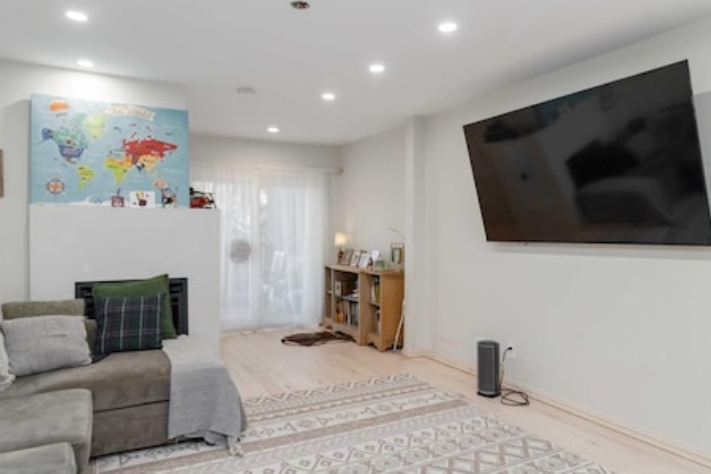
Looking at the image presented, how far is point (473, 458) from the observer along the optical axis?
278 cm

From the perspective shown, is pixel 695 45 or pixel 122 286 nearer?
pixel 695 45

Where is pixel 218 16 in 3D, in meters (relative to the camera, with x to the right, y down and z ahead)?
(-0.77, -1.24, 2.74)

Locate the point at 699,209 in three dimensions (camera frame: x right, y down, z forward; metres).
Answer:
(1.89, -0.15, 2.70)

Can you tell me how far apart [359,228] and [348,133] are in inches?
49.4

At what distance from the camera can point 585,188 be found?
10.7ft

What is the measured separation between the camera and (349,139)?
250 inches

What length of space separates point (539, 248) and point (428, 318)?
5.10ft

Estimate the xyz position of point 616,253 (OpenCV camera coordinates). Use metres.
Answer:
(1.74, 0.11, 3.25)

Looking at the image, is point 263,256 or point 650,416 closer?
point 650,416

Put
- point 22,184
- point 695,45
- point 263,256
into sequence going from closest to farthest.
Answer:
point 695,45
point 22,184
point 263,256

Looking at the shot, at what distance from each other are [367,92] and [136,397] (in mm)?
2928

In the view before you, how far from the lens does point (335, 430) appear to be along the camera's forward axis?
3177 mm

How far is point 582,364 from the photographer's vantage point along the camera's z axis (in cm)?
347

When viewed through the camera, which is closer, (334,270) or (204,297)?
(204,297)

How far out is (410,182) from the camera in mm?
5048

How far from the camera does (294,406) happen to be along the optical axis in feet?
11.8

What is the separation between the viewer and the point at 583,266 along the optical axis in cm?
346

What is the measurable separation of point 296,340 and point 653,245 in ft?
12.6

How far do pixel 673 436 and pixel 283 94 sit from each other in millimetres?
3759

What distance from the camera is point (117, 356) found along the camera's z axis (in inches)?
122

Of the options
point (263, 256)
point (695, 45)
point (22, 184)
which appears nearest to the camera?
point (695, 45)

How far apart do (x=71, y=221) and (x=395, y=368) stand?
9.97 ft
